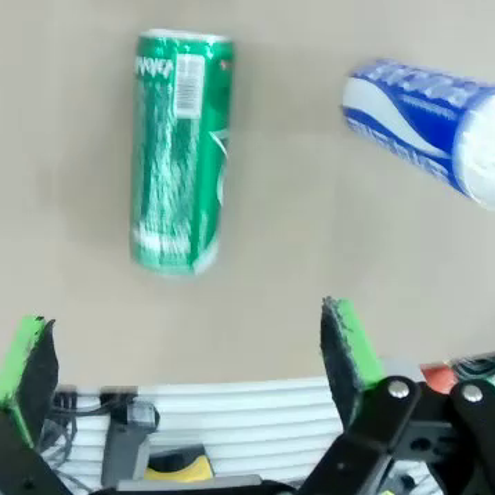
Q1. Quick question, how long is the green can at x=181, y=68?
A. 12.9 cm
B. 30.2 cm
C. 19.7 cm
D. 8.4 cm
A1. A

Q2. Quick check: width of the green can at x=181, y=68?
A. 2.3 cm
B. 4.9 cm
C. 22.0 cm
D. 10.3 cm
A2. B

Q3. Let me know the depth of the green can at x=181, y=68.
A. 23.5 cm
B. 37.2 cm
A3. A

